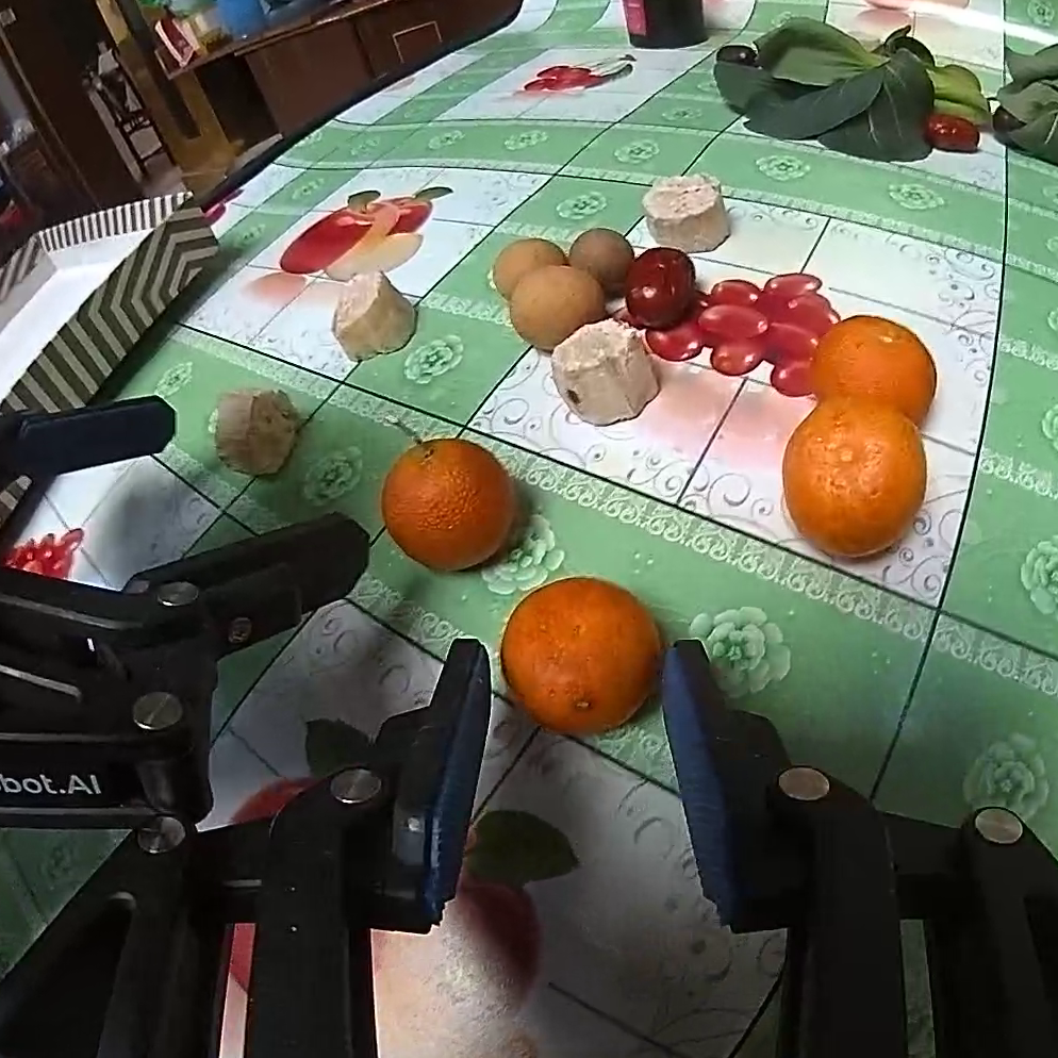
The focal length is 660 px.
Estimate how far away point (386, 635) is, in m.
0.151
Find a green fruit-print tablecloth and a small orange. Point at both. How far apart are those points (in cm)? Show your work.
Green fruit-print tablecloth: at (1039, 378), depth ≈ 15.4 cm
Small orange: at (581, 667), depth ≈ 11.4 cm
Offset in the image plane ≈ 15.2 cm
Depth offset = 15.4 - 11.4 = 4.0 cm
Distance = sqrt(offset in the image plane^2 + depth offset^2) = sqrt(15.2^2 + 4.0^2) = 15.7 cm
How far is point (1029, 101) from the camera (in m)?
0.215
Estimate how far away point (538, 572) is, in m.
0.155
